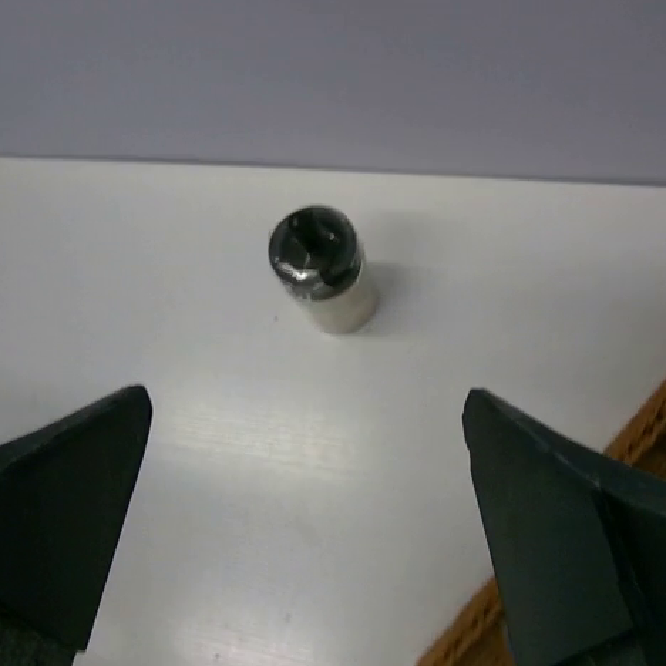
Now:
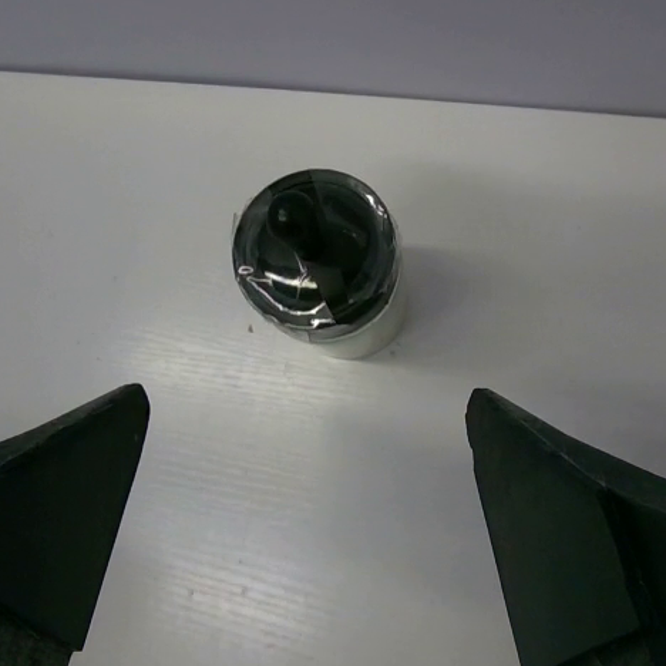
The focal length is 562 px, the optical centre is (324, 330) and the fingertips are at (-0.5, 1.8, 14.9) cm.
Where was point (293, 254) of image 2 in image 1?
[301, 247]
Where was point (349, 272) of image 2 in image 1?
[332, 258]
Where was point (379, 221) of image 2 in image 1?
[347, 230]
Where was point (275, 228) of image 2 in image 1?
[291, 229]
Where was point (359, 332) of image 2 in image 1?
[340, 298]
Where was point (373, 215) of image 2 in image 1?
[344, 227]
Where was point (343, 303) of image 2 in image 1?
[329, 274]
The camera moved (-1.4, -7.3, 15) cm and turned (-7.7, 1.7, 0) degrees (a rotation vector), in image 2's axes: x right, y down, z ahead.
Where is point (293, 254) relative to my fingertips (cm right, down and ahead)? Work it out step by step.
In image 1: (301, 247)
Lens distortion: small
With the camera's turn undone = (301, 247) rotated by (7.7, -1.7, 0) degrees = (283, 168)
Shift in y = 168 − 254 = -86 px
Pixels from centre = 168 − 330 = -162 px
Depth = (focal length × move down − pixels from centre × move ahead) ÷ shift = (562 × (-7.3) − (-162) × 15) ÷ (-86) = (-4102.6 − (-2430)) ÷ (-86) = -1672.6 ÷ (-86) = 19.4 cm
Right of the camera = (x − centre x) × depth ÷ focal length = (293 − 324) × 19.4 ÷ 562 = -1.1 cm
Down from the camera = (y − centre y) × depth ÷ focal length = (254 − 330) × 19.4 ÷ 562 = -2.6 cm
From the fingertips = (right, down, depth) − fingertips = (-1.1, -2.6, 19.4) − (-0.5, 1.8, 14.9) = (-0.6, -4.4, 4.5) cm
Between the fingers? no
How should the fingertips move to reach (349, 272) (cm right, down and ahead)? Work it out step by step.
In image 1: (332, 258)
Lens distortion: small
With the camera's turn undone = (332, 258) rotated by (7.7, -1.7, 0) degrees = (315, 179)
Shift in y = 179 − 272 = -93 px
Pixels from centre = 179 − 330 = -151 px
Depth = (focal length × move down − pixels from centre × move ahead) ÷ shift = (562 × (-7.3) − (-151) × 15) ÷ (-93) = (-4102.6 − (-2265)) ÷ (-93) = -1837.6 ÷ (-93) = 19.8 cm
Right of the camera = (x − centre x) × depth ÷ focal length = (349 − 324) × 19.8 ÷ 562 = 0.9 cm
Down from the camera = (y − centre y) × depth ÷ focal length = (272 − 330) × 19.8 ÷ 562 = -2.0 cm
From the fingertips = (right, down, depth) − fingertips = (0.9, -2.0, 19.8) − (-0.5, 1.8, 14.9) = (1.4, -3.8, 4.9) cm
Between the fingers? no
